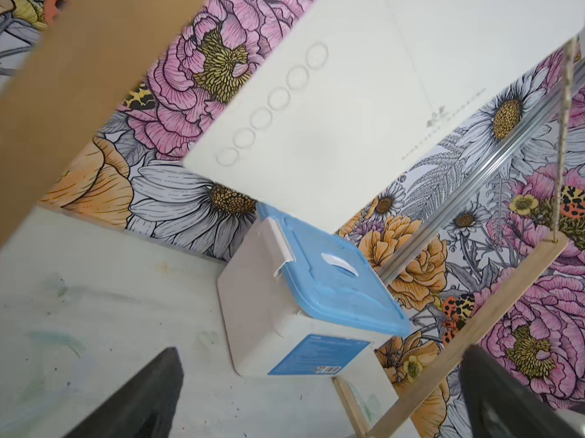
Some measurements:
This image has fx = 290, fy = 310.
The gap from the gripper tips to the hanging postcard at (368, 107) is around 87mm.
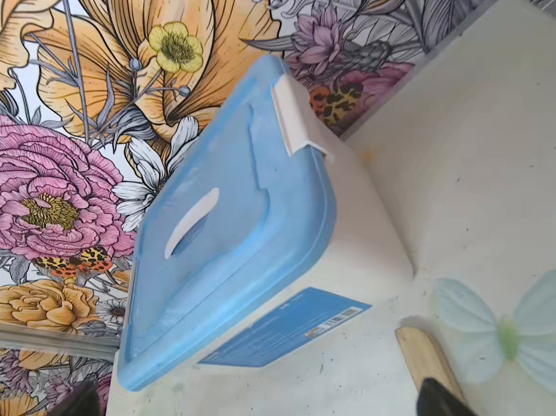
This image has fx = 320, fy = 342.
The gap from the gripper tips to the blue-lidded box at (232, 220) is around 195mm.
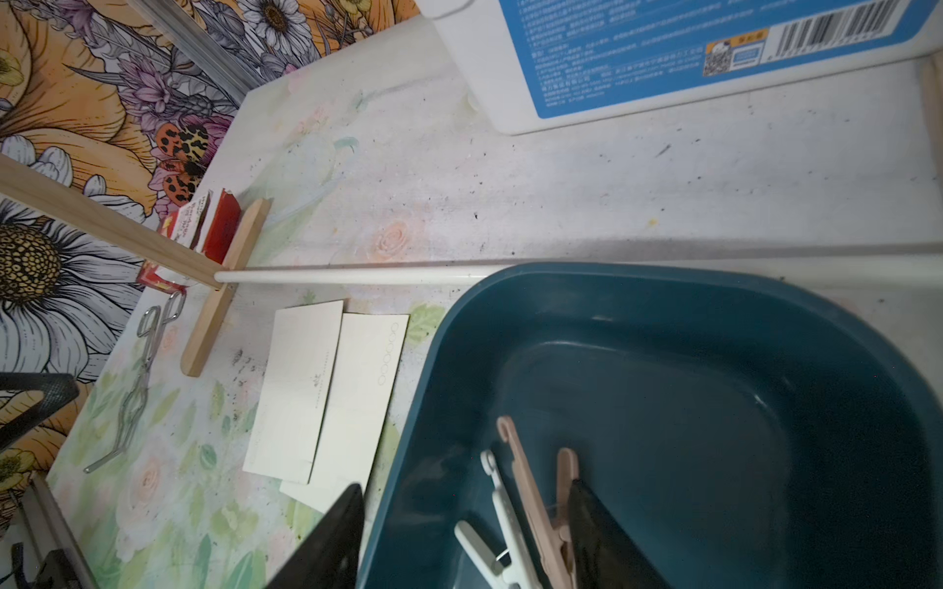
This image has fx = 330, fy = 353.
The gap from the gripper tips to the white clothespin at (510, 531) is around 94mm.
